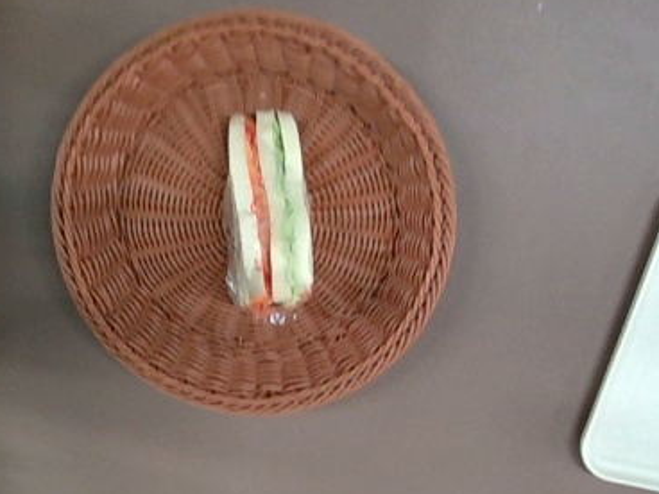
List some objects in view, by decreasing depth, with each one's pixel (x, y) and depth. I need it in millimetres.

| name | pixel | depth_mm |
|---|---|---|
| brown wicker basket | [140, 176] | 543 |
| wrapped sandwich | [267, 210] | 459 |

